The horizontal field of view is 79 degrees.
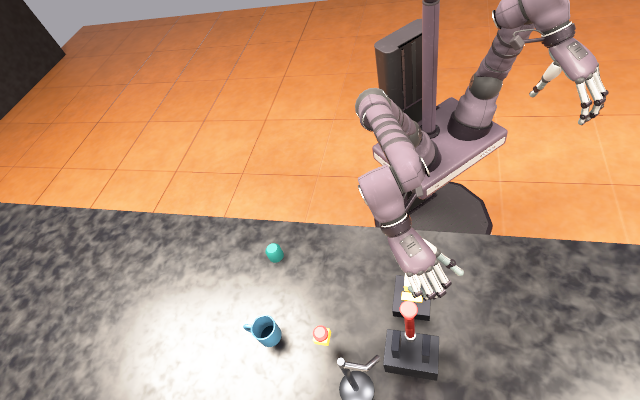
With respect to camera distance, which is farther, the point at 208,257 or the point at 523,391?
the point at 208,257

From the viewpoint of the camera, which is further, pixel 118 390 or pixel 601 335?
pixel 118 390

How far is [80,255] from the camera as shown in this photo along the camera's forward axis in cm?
147.7

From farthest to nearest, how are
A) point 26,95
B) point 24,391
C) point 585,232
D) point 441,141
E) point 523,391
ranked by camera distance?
1. point 26,95
2. point 585,232
3. point 441,141
4. point 24,391
5. point 523,391

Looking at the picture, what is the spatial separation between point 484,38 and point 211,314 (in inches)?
129.85

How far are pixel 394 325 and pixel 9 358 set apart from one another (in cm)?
124.3

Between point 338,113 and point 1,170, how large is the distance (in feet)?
10.536

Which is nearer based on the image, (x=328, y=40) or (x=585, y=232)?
(x=585, y=232)

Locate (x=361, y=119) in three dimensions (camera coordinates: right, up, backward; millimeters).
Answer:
(103, 200, -965)

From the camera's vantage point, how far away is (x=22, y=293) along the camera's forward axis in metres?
1.421

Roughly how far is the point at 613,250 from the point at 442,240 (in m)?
0.453

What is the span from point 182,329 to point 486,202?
1895 millimetres

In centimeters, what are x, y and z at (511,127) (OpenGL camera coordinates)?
(132.8, 50.3, -269.3)

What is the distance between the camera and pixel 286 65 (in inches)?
147.64

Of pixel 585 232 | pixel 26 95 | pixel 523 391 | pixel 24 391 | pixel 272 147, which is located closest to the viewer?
pixel 523 391

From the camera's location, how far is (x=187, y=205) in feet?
9.427

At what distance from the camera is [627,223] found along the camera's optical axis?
2.110m

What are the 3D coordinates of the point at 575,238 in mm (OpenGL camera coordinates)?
(1393, -210, -2118)

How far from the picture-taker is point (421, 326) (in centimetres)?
106.0

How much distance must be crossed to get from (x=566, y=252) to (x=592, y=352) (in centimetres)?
27.6

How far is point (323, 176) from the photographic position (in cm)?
277.3

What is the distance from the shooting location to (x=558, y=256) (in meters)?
1.100

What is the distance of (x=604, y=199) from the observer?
2.223 metres
